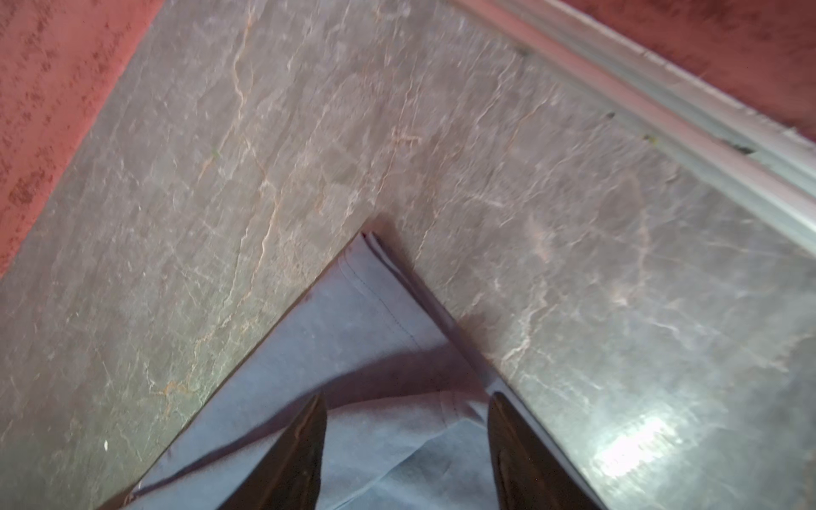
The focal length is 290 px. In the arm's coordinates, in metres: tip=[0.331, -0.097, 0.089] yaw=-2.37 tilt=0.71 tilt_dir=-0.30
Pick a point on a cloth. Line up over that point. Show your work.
Cloth: pixel (361, 344)
Going straight down, the gripper lands at: (447, 362)
Error right in the image ≈ -0.056 m
Error up in the image ≈ 0.006 m
Image right, in the arm's axes = (cos(yaw), sin(yaw)) = (cos(-2.37), sin(-2.37)) = (-0.717, -0.697)
Image up, in the arm's axes = (-sin(yaw), cos(yaw)) = (0.697, -0.717)
Move = error right * image right + error up * image up = -0.056 * (-0.717, -0.697) + 0.006 * (0.697, -0.717) = (0.044, 0.035) m
Target = tip + move = (0.331, -0.097) + (0.044, 0.035) = (0.375, -0.062) m
Length of the move = sqrt(0.044^2 + 0.035^2) = 0.056 m
Lined up already (within 0.02 m)? 0.056 >= 0.02, so no
